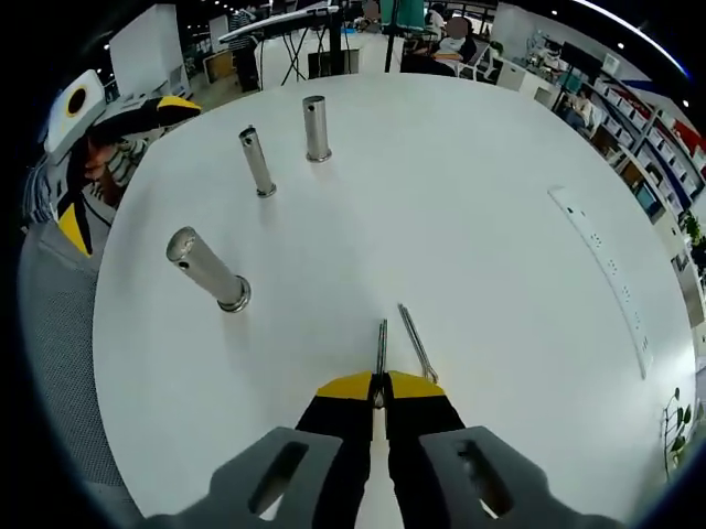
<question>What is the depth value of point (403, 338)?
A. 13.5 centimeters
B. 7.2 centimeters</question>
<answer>A.</answer>
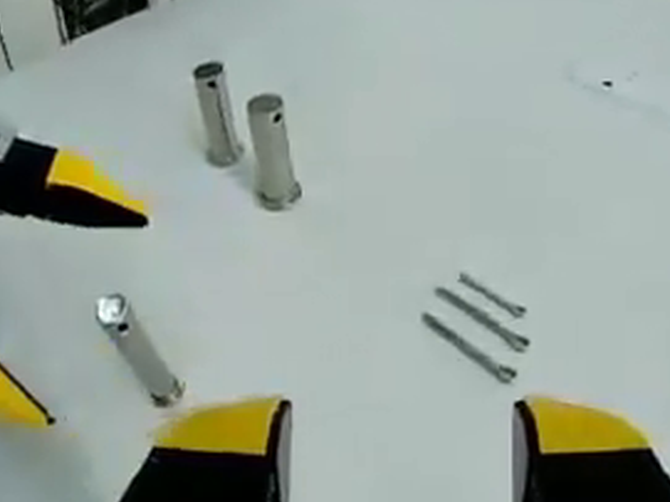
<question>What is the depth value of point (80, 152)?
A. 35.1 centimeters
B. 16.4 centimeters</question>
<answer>A.</answer>
